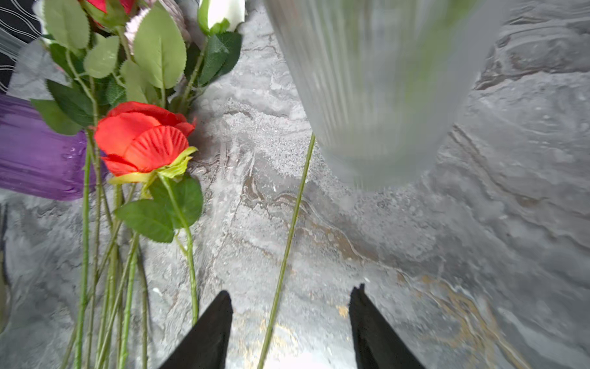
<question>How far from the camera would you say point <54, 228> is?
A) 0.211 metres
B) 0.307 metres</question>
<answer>B</answer>
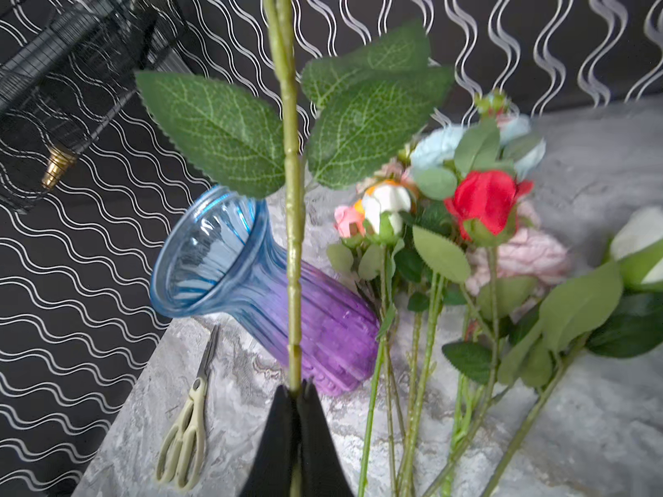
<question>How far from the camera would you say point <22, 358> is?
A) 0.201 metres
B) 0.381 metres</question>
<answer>B</answer>
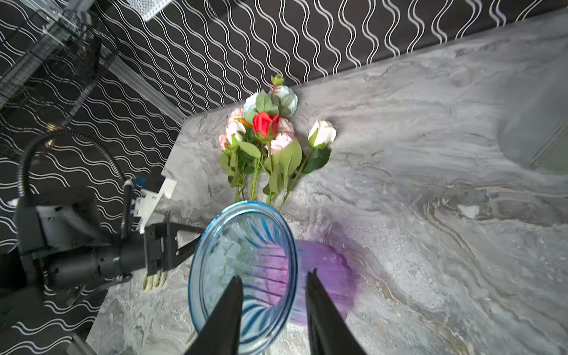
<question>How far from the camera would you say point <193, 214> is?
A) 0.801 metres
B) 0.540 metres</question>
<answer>B</answer>
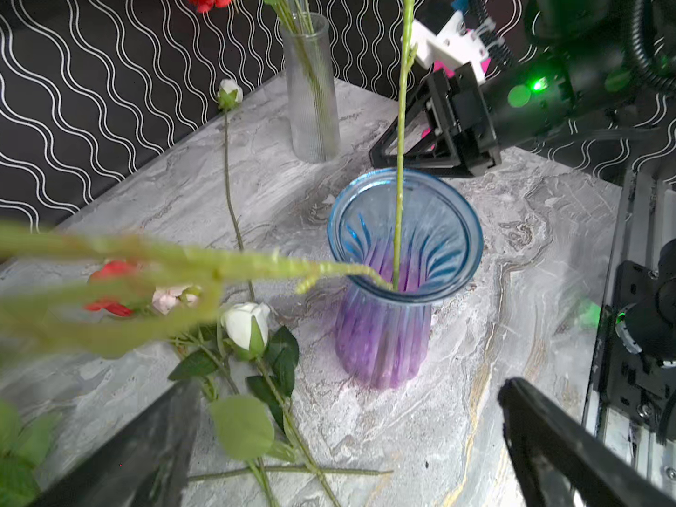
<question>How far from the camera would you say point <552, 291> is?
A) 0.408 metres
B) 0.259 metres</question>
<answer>A</answer>
